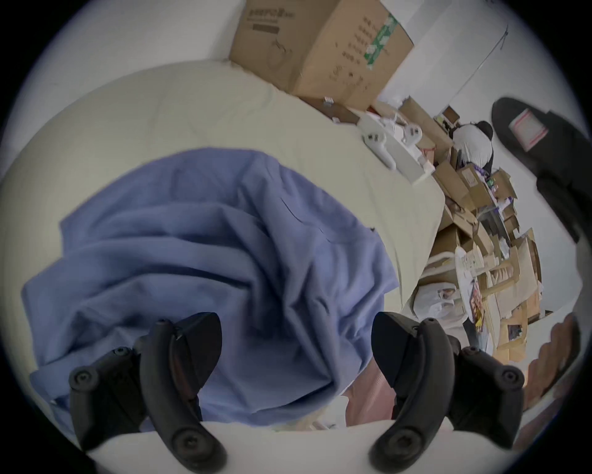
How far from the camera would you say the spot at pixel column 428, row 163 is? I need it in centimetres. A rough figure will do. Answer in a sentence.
The depth at the spot at pixel column 428, row 163 is 50 cm.

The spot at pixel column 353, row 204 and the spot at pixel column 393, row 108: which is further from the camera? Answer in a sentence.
Out of the spot at pixel column 353, row 204 and the spot at pixel column 393, row 108, the one further from the camera is the spot at pixel column 393, row 108.

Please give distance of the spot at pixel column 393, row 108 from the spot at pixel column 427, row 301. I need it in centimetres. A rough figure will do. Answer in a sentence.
The real-world distance between the spot at pixel column 393, row 108 and the spot at pixel column 427, row 301 is approximately 127 cm.

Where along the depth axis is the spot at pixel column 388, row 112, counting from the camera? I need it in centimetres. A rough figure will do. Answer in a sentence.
The depth of the spot at pixel column 388, row 112 is 73 cm.

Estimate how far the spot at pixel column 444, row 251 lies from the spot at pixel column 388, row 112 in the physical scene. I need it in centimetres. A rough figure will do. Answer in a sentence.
A straight line from the spot at pixel column 388, row 112 to the spot at pixel column 444, row 251 would be 82 cm long.

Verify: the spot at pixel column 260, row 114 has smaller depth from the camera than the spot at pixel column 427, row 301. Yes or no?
Yes

